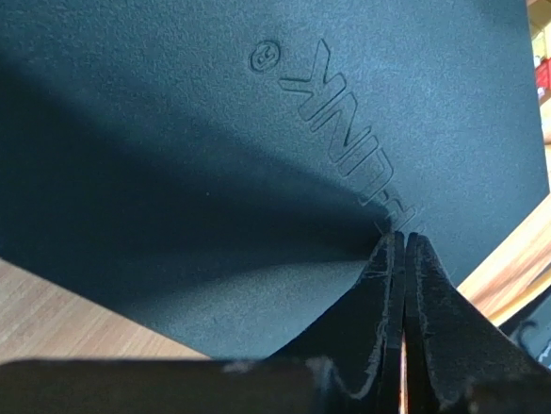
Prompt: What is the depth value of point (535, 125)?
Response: 156 mm

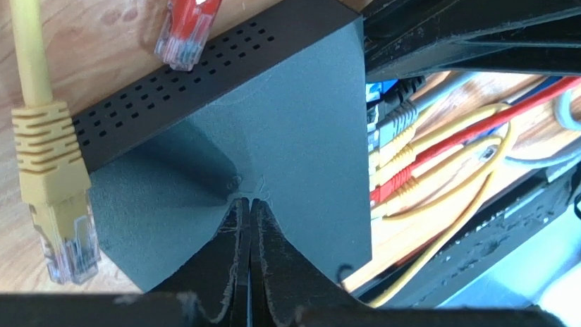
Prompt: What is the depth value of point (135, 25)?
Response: 123 mm

